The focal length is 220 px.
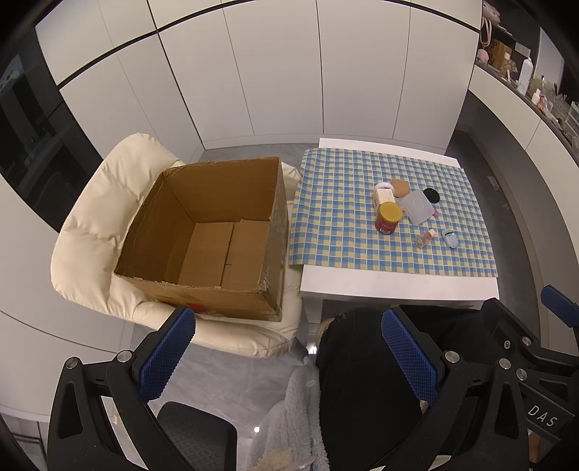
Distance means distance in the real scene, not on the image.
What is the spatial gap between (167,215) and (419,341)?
0.570 m

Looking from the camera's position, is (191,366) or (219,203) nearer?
(219,203)

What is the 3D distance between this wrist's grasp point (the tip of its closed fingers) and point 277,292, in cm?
28.7

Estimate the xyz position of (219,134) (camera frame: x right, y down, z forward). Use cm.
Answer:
(-48.9, -79.5, 140.0)

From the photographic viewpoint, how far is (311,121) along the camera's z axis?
1.250 metres

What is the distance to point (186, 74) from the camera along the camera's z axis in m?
0.962

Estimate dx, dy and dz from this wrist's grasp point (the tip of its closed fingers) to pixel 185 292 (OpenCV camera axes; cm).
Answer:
(-16.6, 4.2, 19.9)

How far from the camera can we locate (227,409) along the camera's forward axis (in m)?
0.704

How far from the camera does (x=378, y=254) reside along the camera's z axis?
48.7 centimetres

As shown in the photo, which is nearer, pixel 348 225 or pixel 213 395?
pixel 348 225

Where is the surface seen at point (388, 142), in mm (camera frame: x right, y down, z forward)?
(683, -695, 1286)

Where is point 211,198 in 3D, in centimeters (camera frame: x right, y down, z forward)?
(-19.4, -12.1, 53.6)

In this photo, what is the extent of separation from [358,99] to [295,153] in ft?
1.805

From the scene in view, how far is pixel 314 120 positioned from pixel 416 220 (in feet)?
3.432

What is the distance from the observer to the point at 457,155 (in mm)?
1267

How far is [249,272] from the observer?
1.752ft

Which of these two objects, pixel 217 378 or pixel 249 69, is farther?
pixel 249 69

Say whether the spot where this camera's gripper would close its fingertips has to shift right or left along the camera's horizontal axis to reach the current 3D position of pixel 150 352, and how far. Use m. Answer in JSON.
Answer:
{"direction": "left", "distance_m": 0.053}

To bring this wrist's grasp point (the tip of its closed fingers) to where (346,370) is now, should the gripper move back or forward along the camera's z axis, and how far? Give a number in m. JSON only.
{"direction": "forward", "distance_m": 0.172}

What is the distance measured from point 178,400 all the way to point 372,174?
3.853ft

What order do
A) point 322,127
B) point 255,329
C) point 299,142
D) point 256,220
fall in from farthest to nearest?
point 299,142 > point 322,127 > point 256,220 > point 255,329

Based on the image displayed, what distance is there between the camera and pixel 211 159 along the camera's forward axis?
145.7 cm

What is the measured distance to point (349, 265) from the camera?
482 mm

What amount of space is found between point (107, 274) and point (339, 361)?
1.724 feet

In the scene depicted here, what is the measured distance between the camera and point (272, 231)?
35.5 cm

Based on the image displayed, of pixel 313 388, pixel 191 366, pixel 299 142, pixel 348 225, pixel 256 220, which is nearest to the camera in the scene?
pixel 313 388

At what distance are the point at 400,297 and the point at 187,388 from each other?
91.6 cm
